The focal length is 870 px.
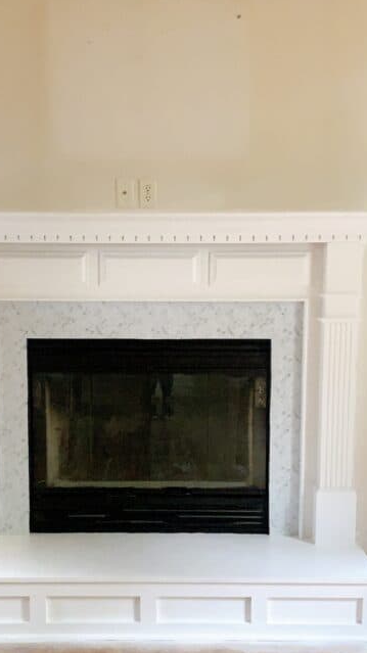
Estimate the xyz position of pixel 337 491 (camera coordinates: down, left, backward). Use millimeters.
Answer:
(617, -578, -3259)

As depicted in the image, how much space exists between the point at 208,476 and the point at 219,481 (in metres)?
0.05

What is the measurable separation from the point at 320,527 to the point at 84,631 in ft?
3.13

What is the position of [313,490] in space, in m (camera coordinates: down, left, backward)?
(0.62, -0.49, -3.30)

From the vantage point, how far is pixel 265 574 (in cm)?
299

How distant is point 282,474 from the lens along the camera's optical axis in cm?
336

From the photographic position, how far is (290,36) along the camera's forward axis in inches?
126

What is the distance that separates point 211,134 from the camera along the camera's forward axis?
10.6 feet

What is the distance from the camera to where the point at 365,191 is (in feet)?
10.7

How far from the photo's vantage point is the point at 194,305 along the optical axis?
10.8ft

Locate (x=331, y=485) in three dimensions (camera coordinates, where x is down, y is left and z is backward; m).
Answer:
(0.60, -0.56, -3.26)

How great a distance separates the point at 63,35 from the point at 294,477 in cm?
185

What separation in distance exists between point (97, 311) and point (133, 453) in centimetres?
57

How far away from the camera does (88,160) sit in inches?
127

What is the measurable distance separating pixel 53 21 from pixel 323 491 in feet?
6.46

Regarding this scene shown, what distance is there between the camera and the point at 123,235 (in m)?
3.12

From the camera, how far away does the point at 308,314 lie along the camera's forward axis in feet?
10.7

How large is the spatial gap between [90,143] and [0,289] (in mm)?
628
